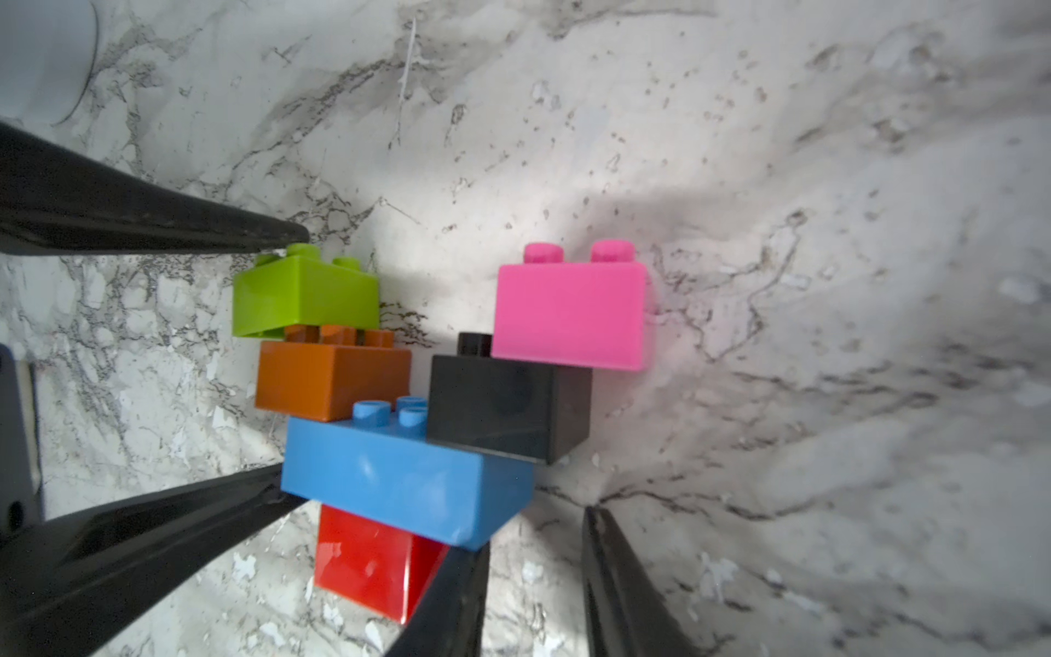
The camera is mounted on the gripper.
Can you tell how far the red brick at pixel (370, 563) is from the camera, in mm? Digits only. 95
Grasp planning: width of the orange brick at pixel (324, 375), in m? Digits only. 0.026
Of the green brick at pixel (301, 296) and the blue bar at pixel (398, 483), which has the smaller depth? blue bar
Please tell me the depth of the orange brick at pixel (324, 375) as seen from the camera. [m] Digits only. 0.100
